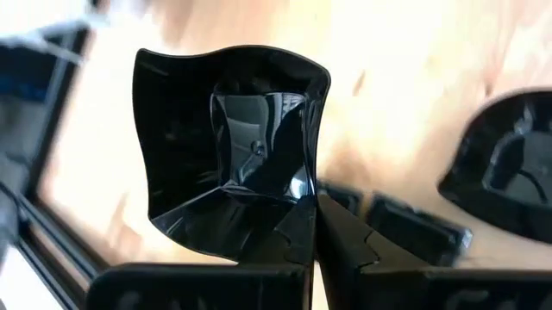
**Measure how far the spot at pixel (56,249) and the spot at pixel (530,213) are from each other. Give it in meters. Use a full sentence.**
Taking depth into account, the spot at pixel (56,249) and the spot at pixel (530,213) are 0.508 meters apart.

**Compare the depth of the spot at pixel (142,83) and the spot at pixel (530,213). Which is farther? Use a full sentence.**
Of the two, the spot at pixel (142,83) and the spot at pixel (530,213), the farther is the spot at pixel (530,213).

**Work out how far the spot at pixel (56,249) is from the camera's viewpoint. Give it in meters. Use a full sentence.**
From the viewpoint of this photo, the spot at pixel (56,249) is 0.379 meters away.

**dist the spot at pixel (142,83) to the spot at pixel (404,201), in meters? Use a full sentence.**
The segment joining the spot at pixel (142,83) and the spot at pixel (404,201) has a length of 0.187 meters.

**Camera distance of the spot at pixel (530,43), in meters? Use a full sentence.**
The picture puts the spot at pixel (530,43) at a depth of 0.186 meters.

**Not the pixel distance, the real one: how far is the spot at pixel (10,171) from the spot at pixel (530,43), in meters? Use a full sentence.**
As the crow flies, the spot at pixel (10,171) to the spot at pixel (530,43) is 0.676 meters.

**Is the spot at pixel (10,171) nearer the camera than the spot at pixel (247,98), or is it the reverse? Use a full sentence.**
Between the spot at pixel (10,171) and the spot at pixel (247,98), the one closer to the camera is the spot at pixel (247,98).

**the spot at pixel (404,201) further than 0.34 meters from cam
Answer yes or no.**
no

